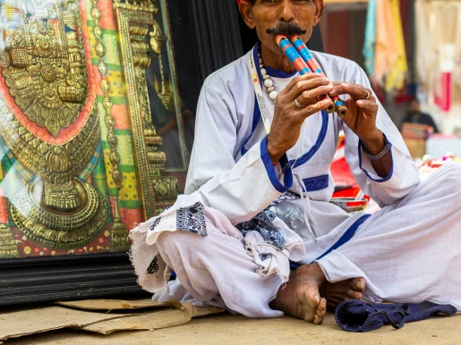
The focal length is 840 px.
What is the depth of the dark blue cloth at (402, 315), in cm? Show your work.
Edges: (334, 312), (456, 312)
Actual span ≈ 39.5 cm
Span in the image = 456 − 334 = 122 px
Distance from the camera = focal length × actual span ÷ span in the image = 840 × 39.5 ÷ 122 = 272.0 cm
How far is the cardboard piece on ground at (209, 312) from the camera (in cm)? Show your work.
Edges: (193, 311), (224, 311)
Actual span ≈ 10.9 cm
Span in the image = 224 − 193 = 31 px
Distance from the camera = focal length × actual span ÷ span in the image = 840 × 10.9 ÷ 31 = 295.4 cm
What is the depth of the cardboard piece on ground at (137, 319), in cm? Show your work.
Edges: (82, 329), (192, 308)
Actual span ≈ 36.3 cm
Span in the image = √((192 − 82)² + (329 − 308)²) = 112 px
Distance from the camera = focal length × actual span ÷ span in the image = 840 × 36.3 ÷ 112 = 272.2 cm
